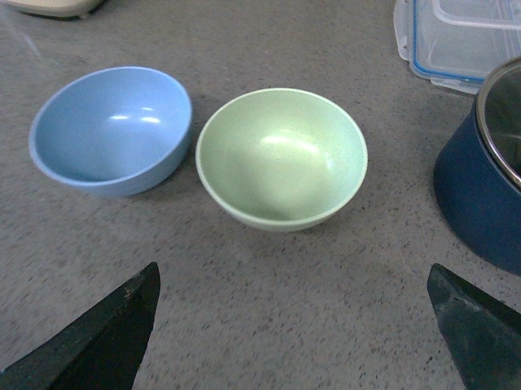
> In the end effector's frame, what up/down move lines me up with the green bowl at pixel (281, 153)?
In the gripper frame, the vertical correction needed to align with the green bowl at pixel (281, 153) is 2 inches down.
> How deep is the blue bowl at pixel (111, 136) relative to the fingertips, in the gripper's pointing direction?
Close to 9 inches.
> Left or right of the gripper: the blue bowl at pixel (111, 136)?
Left!
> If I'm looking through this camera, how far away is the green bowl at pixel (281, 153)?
The camera is 12 inches from the green bowl at pixel (281, 153).
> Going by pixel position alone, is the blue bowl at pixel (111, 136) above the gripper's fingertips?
Yes.
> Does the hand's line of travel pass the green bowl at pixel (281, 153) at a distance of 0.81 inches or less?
no
